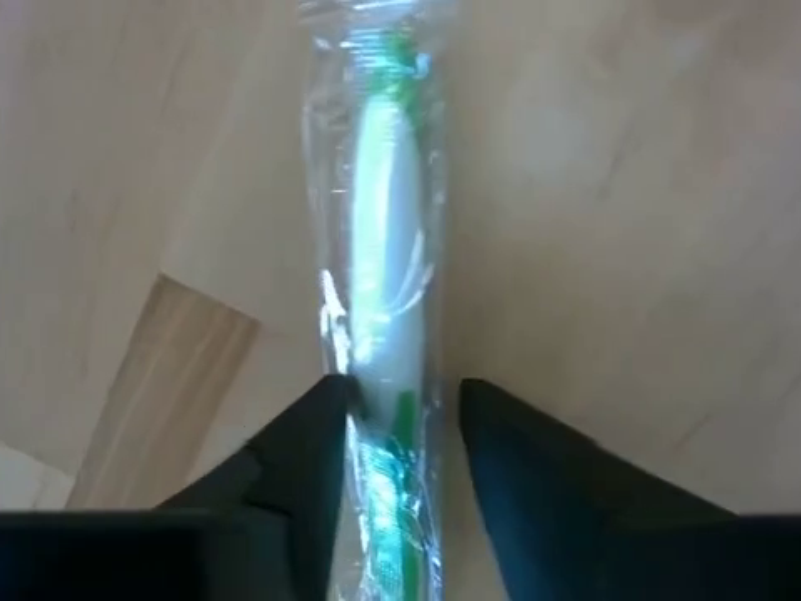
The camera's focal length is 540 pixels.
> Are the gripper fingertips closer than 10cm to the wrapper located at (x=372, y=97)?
yes
